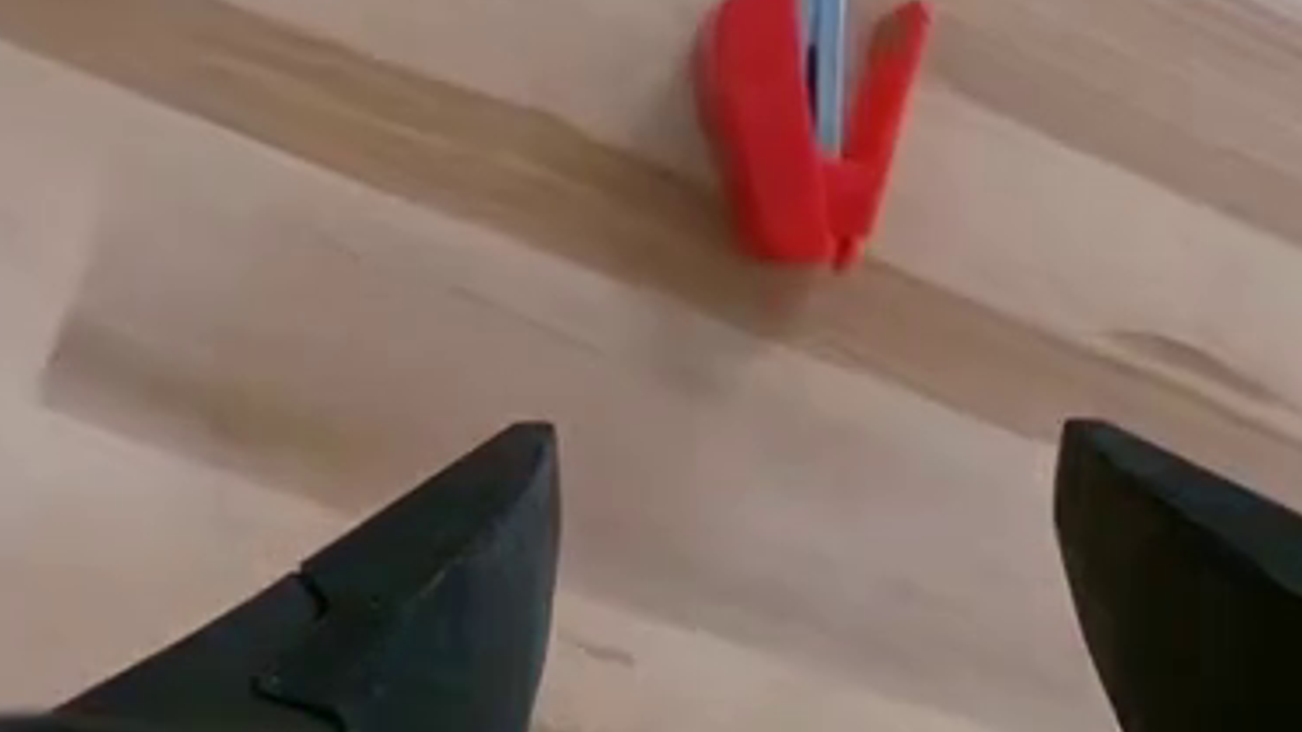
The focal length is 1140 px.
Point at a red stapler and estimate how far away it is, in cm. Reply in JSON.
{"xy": [803, 152], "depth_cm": 15.5}
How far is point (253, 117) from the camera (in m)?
0.155
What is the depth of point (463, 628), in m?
0.077
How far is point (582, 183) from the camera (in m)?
0.162
